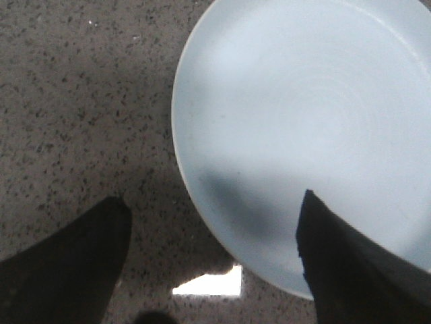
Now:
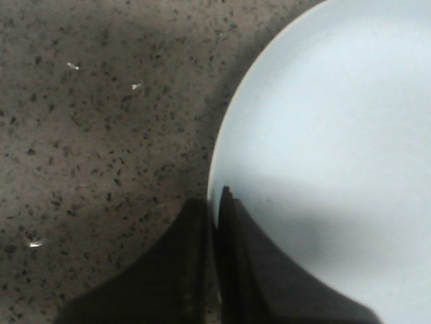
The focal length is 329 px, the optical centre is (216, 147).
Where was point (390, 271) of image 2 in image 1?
[327, 173]
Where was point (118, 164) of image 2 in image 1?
[124, 89]
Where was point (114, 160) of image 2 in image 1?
[120, 87]
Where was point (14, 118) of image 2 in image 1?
[53, 57]
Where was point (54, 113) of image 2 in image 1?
[79, 54]
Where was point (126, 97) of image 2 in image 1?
[129, 44]
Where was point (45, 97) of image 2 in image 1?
[73, 44]
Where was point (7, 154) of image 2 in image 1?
[48, 81]
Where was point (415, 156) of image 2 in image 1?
[346, 89]
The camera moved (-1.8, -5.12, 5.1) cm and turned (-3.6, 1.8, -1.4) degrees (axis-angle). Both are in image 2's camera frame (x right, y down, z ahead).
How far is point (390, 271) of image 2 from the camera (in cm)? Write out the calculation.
In image 1: (327, 173)
Lens distortion: small
With the camera's turn undone = (327, 173) rotated by (3.6, -1.8, 1.4) degrees = (315, 155)
Disparity in y = 155 − 271 = -116 px
Pixels from centre = 155 − 147 = 8 px
Depth = (focal length × move down − pixels from centre × move ahead) / disparity = (329 × (-5.12) − 8 × 5.1) / (-116) = (-1684.48 − 40.8) / (-116) = -1725.28 / (-116) = 14.9 cm
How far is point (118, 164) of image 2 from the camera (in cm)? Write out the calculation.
In image 1: (124, 89)
Lens distortion: small
With the camera's turn undone = (124, 89) rotated by (3.6, -1.8, 1.4) degrees = (113, 64)
Disparity in y = 64 − 164 = -100 px
Pixels from centre = 64 − 147 = -83 px
Depth = (focal length × move down − pixels from centre × move ahead) / disparity = (329 × (-5.12) − (-83) × 5.1) / (-100) = (-1684.48 − (-423.3)) / (-100) = -1261.18 / (-100) = 12.6 cm
